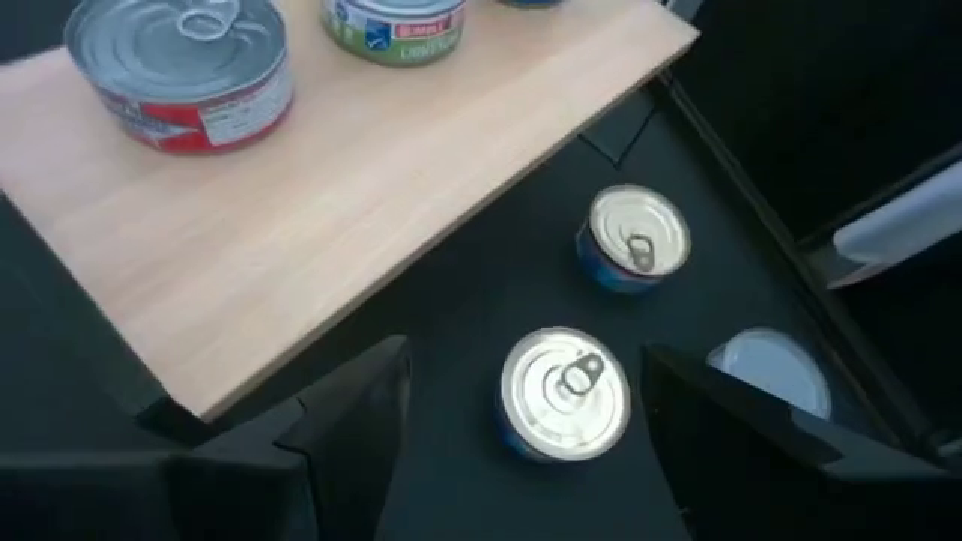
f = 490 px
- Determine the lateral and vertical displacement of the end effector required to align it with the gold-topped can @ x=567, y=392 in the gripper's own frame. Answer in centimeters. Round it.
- Right by 4 cm; down by 13 cm.
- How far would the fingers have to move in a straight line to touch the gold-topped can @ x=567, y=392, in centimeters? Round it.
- 22 cm.
